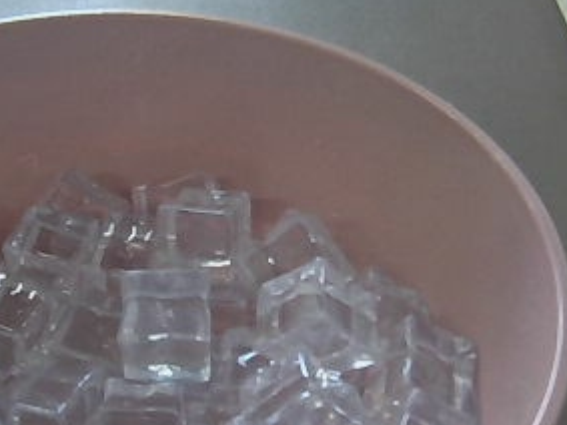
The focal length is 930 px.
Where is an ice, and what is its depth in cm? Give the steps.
Position in the image: (167, 335)
Edges: (121, 324), (209, 324)
Span in pixels = 209 - 121 = 88 px
Physical span ~ 2.3 cm
Distance from the camera = focal length * physical span / span in pixels = 930 * 2.3 / 88 = 24.3 cm
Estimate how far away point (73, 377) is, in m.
0.242
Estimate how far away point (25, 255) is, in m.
0.265
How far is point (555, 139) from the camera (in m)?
0.397
